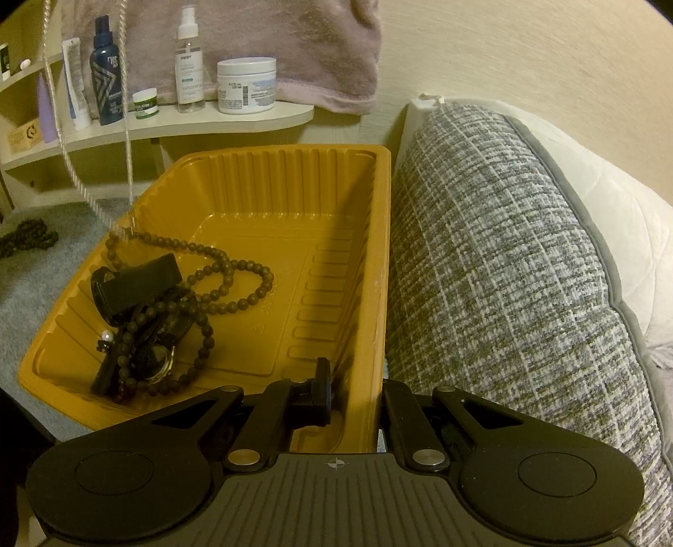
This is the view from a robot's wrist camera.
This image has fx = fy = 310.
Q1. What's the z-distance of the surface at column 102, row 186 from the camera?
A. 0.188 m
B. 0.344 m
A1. B.

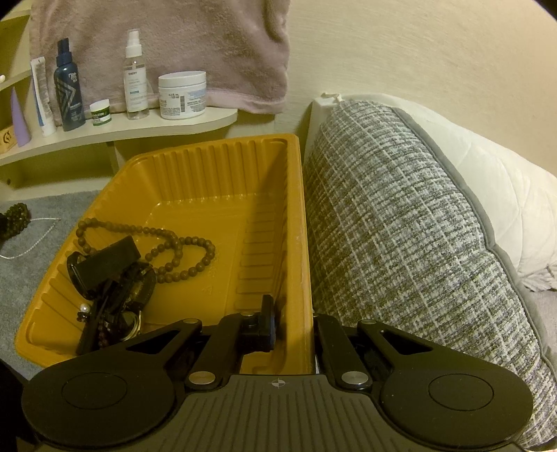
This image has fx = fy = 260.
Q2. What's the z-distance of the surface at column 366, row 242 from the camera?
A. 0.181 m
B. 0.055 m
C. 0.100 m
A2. A.

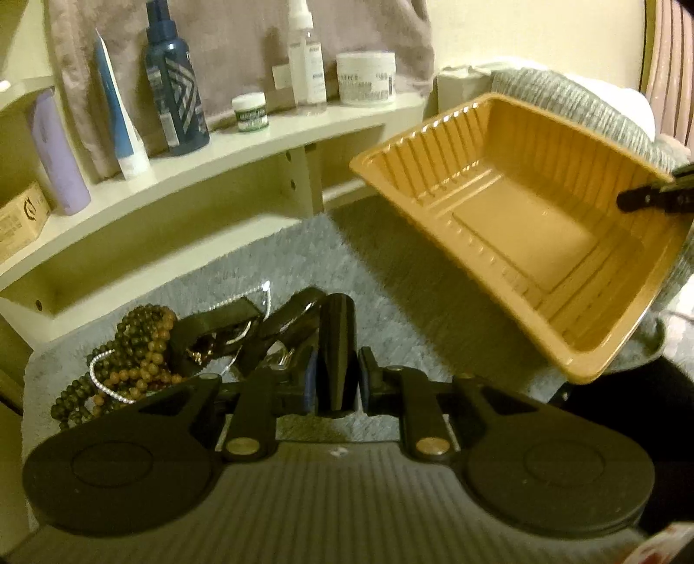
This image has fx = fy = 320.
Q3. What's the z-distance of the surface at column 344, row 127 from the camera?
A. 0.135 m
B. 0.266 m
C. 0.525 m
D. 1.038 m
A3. B.

